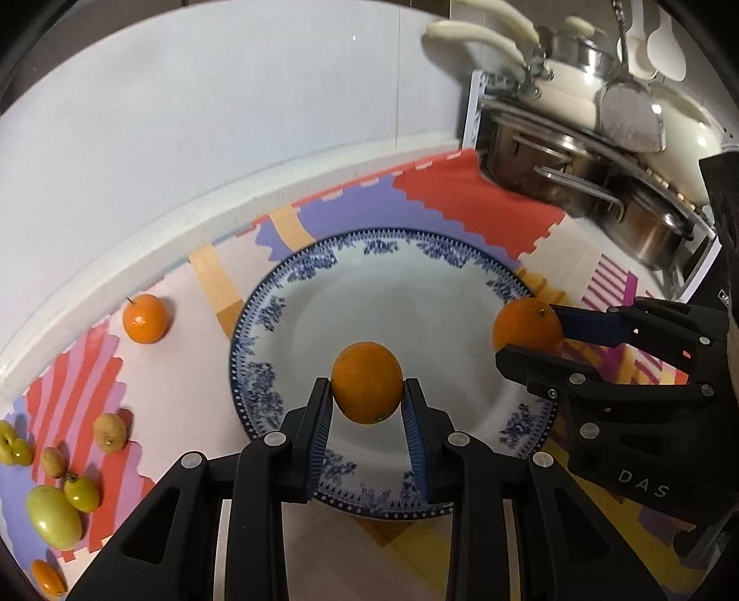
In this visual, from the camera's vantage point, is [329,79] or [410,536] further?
[329,79]

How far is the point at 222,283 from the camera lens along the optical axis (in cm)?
22.0

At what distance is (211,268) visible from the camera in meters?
0.226

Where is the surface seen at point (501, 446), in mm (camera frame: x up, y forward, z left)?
(-71, 128, -72)

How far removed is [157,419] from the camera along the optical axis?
142mm

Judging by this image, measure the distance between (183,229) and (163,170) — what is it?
5.8 centimetres

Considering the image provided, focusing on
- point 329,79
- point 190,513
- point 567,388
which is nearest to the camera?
point 190,513

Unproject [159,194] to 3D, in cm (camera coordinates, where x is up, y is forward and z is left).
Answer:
(10.3, 18.1, 17.9)

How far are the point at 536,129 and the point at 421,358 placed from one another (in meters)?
0.315

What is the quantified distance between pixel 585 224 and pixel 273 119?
1.375 ft

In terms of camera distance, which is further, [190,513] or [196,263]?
[196,263]

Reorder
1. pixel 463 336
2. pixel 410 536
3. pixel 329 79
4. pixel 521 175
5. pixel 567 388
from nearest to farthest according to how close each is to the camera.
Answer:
1. pixel 567 388
2. pixel 410 536
3. pixel 463 336
4. pixel 329 79
5. pixel 521 175

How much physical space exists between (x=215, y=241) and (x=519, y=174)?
371 mm

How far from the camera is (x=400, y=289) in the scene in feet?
0.694

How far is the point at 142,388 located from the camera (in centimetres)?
15.5

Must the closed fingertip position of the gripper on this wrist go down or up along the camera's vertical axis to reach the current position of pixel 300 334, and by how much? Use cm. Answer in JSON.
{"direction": "up", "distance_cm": 2.2}

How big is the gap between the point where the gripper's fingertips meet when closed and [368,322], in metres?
0.068

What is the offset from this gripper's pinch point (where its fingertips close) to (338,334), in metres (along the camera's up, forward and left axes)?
(0.021, 0.054, 0.018)

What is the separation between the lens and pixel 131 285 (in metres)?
0.192

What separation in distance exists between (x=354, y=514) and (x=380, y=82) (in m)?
0.379

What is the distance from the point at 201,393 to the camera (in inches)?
6.22

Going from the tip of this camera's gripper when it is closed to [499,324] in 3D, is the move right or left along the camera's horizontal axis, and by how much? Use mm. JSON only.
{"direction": "right", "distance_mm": 69}

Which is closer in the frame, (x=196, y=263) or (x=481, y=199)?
(x=196, y=263)

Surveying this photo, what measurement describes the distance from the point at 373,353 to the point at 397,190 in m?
0.257

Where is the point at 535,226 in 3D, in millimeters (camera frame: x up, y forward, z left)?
(105, 286, -202)

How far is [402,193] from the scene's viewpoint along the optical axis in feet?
1.013

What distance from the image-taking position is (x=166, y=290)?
0.681ft
